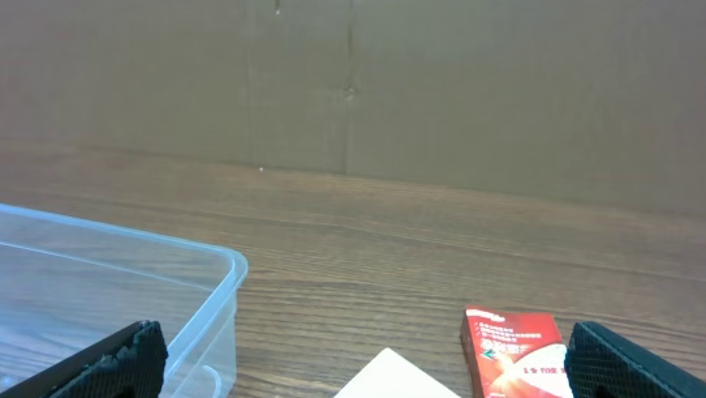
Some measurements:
1. Taking 80 cm as the threshold, is the surface at 236,46 beyond it from the camera? Yes or no?
no
2. How far from the camera would you say the surface at 584,292 is, in centimeters? No need to be exact. Reply in plain English.
Depth: 41 cm.
3. Of the two, the surface at 648,389 and the surface at 262,347, which one is farther back? Reply in plain English.
The surface at 262,347 sits farther back.
